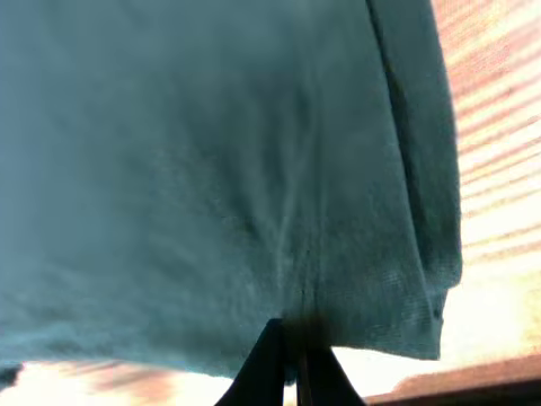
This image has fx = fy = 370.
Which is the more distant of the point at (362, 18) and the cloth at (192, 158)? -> That would be the cloth at (192, 158).
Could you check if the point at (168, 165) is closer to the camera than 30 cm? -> yep
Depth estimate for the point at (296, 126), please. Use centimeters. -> The camera is 15.7 cm from the point at (296, 126).
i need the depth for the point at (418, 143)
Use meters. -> 0.146 m.
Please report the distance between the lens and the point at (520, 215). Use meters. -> 0.152 m or so.
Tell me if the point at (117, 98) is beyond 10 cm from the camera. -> yep
